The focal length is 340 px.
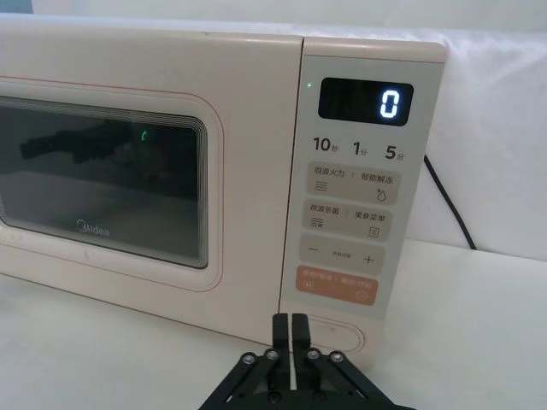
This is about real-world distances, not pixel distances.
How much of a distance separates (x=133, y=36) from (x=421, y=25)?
399mm

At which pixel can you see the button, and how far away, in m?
(338, 333), 0.257 m

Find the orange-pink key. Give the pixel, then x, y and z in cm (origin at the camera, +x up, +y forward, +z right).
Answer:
(338, 284), at (-5.6, 24.2, 4.7)

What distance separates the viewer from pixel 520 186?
1.480 ft

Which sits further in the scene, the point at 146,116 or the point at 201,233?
the point at 201,233

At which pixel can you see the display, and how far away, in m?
[366, 102], 0.195 m

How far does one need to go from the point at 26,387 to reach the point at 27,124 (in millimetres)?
205

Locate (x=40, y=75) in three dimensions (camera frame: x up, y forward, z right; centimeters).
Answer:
(9.8, 24.7, -17.2)

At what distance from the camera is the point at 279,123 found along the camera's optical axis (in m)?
0.21

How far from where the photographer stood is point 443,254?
1.586ft

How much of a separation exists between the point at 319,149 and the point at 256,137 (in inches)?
1.64

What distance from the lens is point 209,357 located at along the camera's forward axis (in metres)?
0.29

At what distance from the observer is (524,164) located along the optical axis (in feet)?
1.44

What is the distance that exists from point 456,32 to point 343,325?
387 mm

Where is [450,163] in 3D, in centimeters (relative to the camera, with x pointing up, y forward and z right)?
(6.1, 46.5, 24.8)

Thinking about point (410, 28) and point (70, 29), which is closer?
point (70, 29)

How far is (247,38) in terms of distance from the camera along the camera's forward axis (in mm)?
201

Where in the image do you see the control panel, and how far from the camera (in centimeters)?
(355, 214), 22.1 centimeters

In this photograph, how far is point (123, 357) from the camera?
0.28m

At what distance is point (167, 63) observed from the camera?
0.717 feet

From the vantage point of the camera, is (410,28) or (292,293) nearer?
(292,293)
